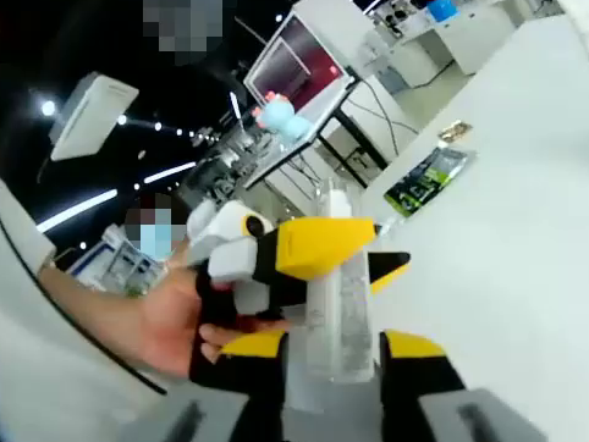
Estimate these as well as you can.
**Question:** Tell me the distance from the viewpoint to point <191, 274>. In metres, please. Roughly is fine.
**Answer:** 0.18

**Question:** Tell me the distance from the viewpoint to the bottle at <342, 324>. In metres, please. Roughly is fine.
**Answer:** 0.11

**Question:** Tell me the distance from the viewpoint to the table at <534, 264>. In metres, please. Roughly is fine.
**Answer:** 0.15

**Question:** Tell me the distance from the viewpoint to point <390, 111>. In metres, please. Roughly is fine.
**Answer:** 1.87

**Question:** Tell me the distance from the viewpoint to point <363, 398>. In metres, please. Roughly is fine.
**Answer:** 0.21

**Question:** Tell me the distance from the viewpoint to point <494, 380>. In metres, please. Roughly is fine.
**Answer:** 0.12

